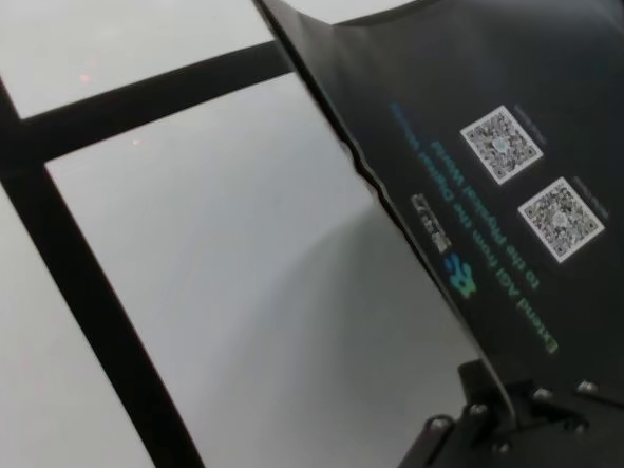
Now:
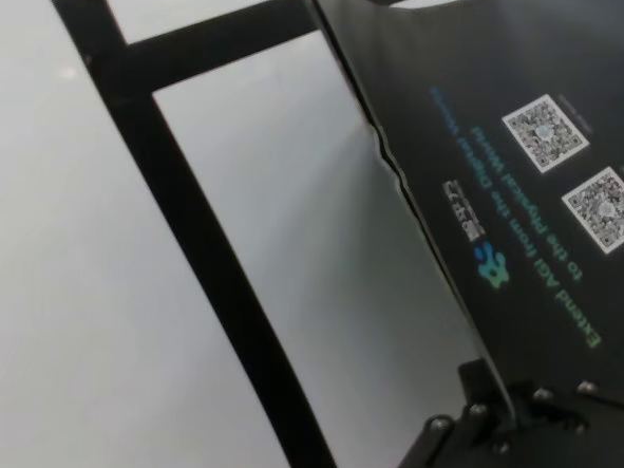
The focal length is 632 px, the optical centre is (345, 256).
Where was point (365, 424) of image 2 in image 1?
out of view
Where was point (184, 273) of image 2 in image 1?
[71, 333]
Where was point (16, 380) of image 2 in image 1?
out of view
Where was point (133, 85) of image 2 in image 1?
[25, 157]
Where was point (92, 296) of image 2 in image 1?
out of view
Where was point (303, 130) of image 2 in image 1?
[195, 194]
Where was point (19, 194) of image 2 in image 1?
out of view
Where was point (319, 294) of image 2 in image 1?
[207, 348]
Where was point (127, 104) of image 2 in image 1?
[18, 175]
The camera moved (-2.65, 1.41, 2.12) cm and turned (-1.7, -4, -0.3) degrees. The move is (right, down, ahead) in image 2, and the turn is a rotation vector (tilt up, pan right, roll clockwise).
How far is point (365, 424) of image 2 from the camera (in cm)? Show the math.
Match in image 1: out of view, so can't triangulate
Estimated depth: about 22.4 cm
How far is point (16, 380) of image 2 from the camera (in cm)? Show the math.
Match in image 1: out of view, so can't triangulate
Estimated depth: about 18.5 cm
